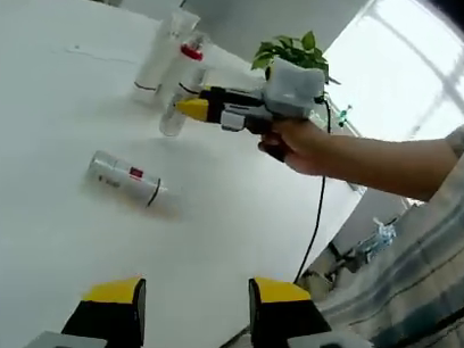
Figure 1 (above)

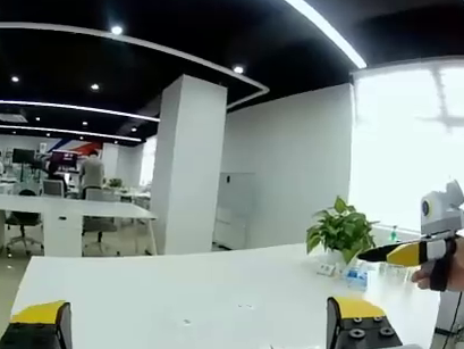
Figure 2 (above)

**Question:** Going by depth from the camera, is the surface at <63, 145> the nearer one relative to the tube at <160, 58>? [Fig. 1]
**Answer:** yes

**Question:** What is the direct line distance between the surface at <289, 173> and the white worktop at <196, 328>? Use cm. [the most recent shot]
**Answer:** In the real scene, the surface at <289, 173> and the white worktop at <196, 328> are separated by 279.7 centimeters, point to point.

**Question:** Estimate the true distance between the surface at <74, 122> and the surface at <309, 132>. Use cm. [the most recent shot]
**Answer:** The 3D distance between the surface at <74, 122> and the surface at <309, 132> comes to 517.9 centimeters.

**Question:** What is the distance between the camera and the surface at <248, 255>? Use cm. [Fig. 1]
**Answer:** The depth of the surface at <248, 255> is 32.7 centimeters.

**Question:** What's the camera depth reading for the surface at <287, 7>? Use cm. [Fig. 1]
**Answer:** From the lens, the surface at <287, 7> is about 226.1 centimeters away.

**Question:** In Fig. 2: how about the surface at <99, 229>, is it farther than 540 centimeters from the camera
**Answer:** no

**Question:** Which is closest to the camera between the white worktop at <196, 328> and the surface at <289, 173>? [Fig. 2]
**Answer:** Between the white worktop at <196, 328> and the surface at <289, 173>, the one that comes first in depth is the white worktop at <196, 328>.

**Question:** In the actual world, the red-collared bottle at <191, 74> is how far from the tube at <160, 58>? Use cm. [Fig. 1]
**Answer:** The distance of the red-collared bottle at <191, 74> from the tube at <160, 58> is about 9.1 centimeters.

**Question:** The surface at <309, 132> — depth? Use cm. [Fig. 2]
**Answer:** The surface at <309, 132> lies at roughly 299.6 centimeters from the camera.

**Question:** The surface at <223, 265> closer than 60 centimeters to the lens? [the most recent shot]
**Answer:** no

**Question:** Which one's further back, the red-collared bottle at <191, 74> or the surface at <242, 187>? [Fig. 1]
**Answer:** From the camera's viewpoint, the farther of the red-collared bottle at <191, 74> and the surface at <242, 187> is the surface at <242, 187>.

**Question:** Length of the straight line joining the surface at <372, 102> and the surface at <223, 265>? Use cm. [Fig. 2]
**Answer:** Going straight from the surface at <372, 102> to the surface at <223, 265> covers 246.5 centimeters.

